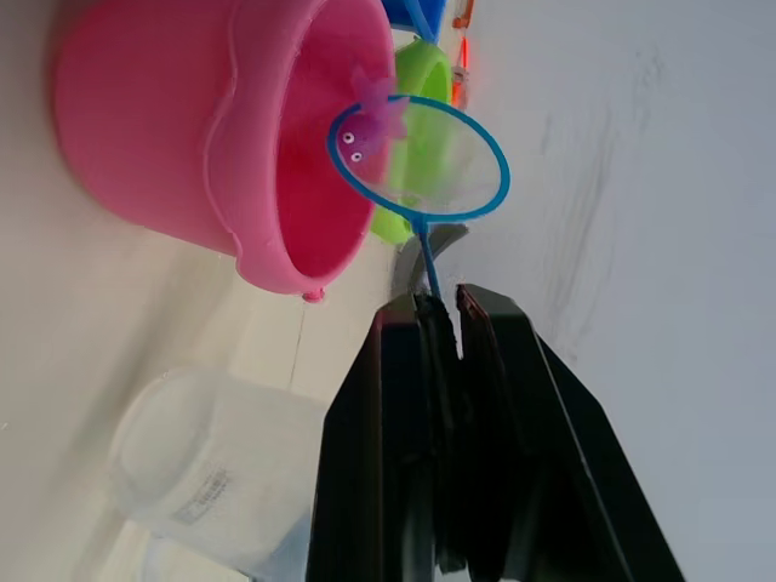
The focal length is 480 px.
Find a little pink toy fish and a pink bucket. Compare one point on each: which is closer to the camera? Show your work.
Little pink toy fish: at (378, 121), depth ≈ 17.1 cm
Pink bucket: at (195, 106), depth ≈ 11.9 cm
Comparison: 11.9 < 17.1
Closer to the camera: pink bucket
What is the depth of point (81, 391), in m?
0.182
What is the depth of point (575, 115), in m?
0.649
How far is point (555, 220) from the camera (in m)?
0.676
